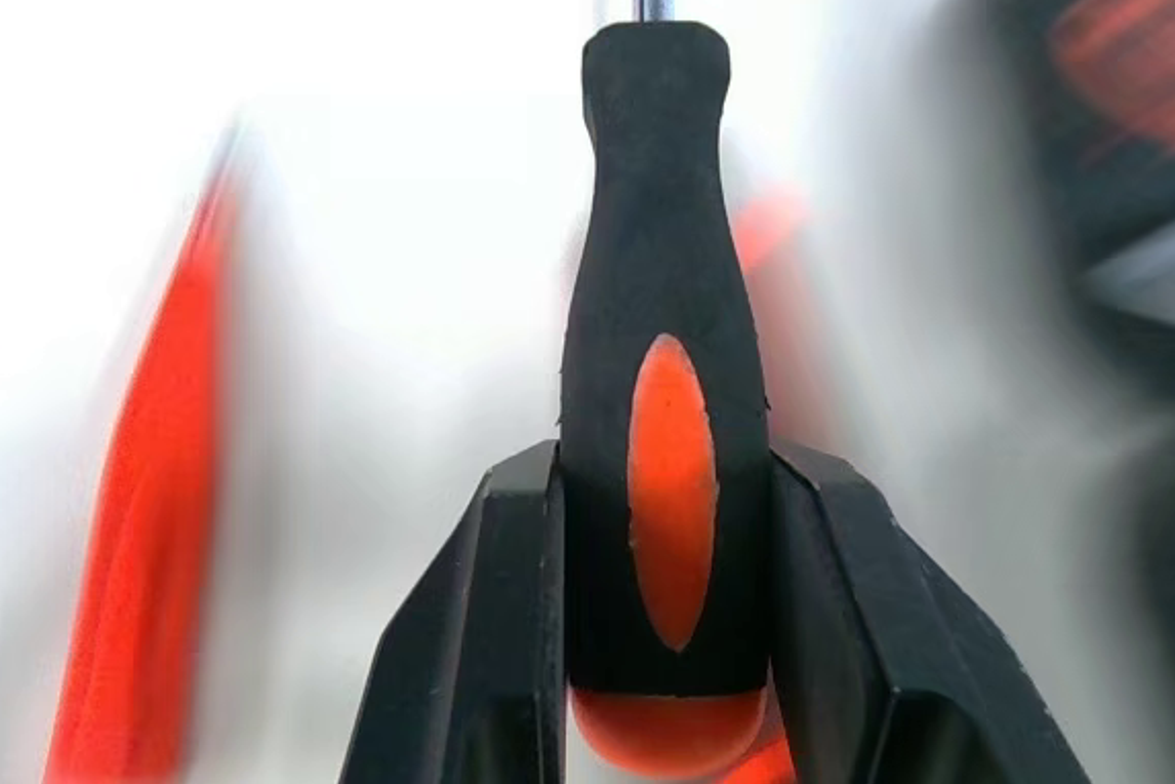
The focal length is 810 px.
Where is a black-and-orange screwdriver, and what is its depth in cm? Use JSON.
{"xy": [663, 397], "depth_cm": 8.1}
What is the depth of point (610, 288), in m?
0.084
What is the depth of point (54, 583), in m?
0.139
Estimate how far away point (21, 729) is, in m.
0.130
